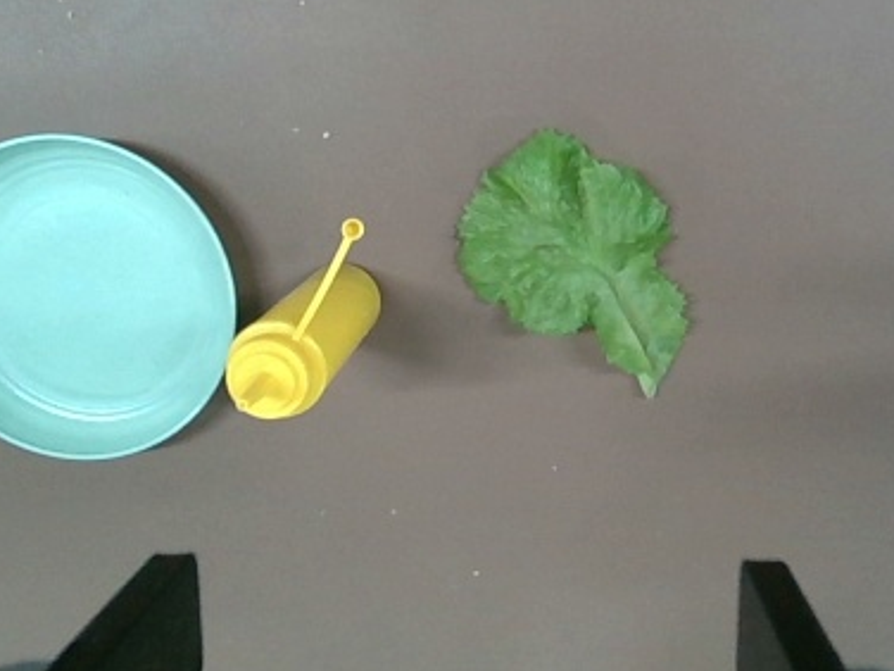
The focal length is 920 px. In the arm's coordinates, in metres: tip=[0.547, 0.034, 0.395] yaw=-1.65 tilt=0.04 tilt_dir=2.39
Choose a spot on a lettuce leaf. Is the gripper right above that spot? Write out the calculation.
Lettuce leaf: pixel (576, 255)
Going straight down, the gripper lands at: (531, 250)
Offset right in the image ≈ 0.027 m
Offset up in the image ≈ -0.003 m
Image right, in the arm's axes = (cos(yaw), sin(yaw)) = (cos(-1.65), sin(-1.65)) = (-0.079, -0.997)
Image up, in the arm's axes = (-sin(yaw), cos(yaw)) = (0.997, -0.079)
Move = offset right × image right + offset up × image up = 0.027 × (-0.079, -0.997) + (-0.003) × (0.997, -0.079) = (-0.005, -0.027) m
Target = tip + move = (0.547, 0.034) + (-0.005, -0.027) = (0.542, 0.007) m
Distance to move = √((-0.005)² + (-0.027)²) = 0.027 m
Lined up (within 0.02 m)? 0.027 ≥ 0.02, so no
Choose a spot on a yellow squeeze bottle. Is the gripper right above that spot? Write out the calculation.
Yellow squeeze bottle: pixel (305, 348)
Going straight down, the gripper lands at: (531, 250)
Offset right in the image ≈ -0.099 m
Offset up in the image ≈ -0.023 m
Image right, in the arm's axes = (cos(yaw), sin(yaw)) = (cos(-1.65), sin(-1.65)) = (-0.079, -0.997)
Image up, in the arm's axes = (-sin(yaw), cos(yaw)) = (0.997, -0.079)
Move = offset right × image right + offset up × image up = -0.099 × (-0.079, -0.997) + (-0.023) × (0.997, -0.079) = (-0.015, 0.101) m
Target = tip + move = (0.547, 0.034) + (-0.015, 0.101) = (0.532, 0.135) m
Distance to move = √((-0.015)² + 0.101²) = 0.102 m
Lined up (within 0.02 m)? 0.102 ≥ 0.02, so no
